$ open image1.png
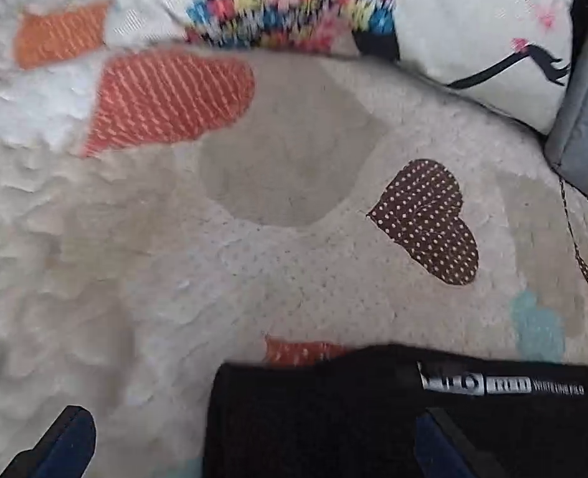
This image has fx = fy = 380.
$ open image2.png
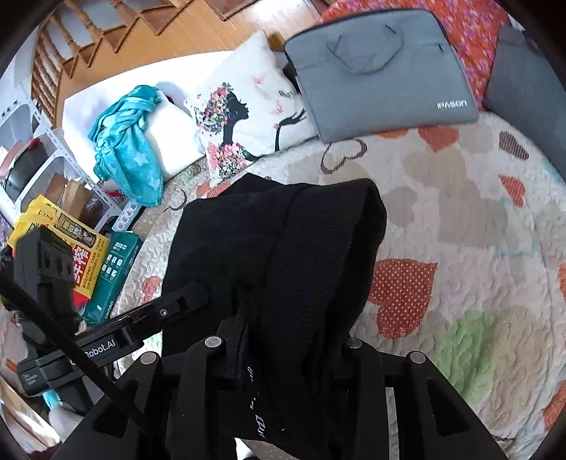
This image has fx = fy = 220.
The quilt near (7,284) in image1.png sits 11.6 centimeters from the camera.
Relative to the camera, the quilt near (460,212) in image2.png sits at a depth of 20.9 centimeters.
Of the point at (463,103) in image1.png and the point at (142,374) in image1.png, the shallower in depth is the point at (142,374) in image1.png.
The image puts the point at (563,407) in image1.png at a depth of 16.0 centimeters.
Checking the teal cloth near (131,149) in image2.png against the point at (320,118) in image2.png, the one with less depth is the point at (320,118) in image2.png.
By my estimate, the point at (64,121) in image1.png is 16.0 centimeters from the camera.
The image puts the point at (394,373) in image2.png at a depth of 6.1 centimeters.
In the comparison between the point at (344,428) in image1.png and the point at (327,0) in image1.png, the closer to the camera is the point at (344,428) in image1.png.
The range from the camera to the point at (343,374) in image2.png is 6.4 centimeters.
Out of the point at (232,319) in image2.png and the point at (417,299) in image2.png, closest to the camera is the point at (232,319) in image2.png.
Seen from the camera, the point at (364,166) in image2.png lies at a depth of 34.5 centimeters.
